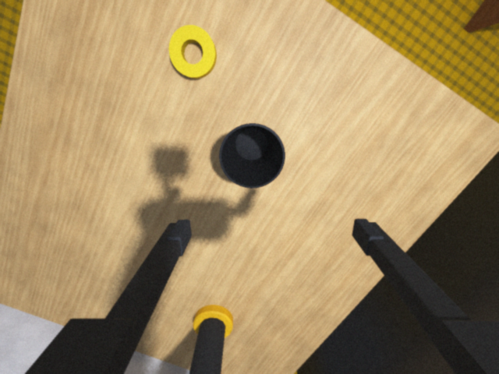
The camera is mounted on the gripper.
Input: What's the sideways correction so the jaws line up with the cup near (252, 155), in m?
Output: Left by 0.015 meters
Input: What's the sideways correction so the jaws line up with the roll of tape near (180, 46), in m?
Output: Left by 0.119 meters
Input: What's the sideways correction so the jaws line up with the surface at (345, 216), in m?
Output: Right by 0.167 meters
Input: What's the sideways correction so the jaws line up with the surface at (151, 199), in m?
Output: Left by 0.204 meters
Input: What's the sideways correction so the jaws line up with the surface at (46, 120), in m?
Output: Left by 0.360 meters
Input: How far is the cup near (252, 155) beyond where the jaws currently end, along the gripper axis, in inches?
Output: 10.5 inches
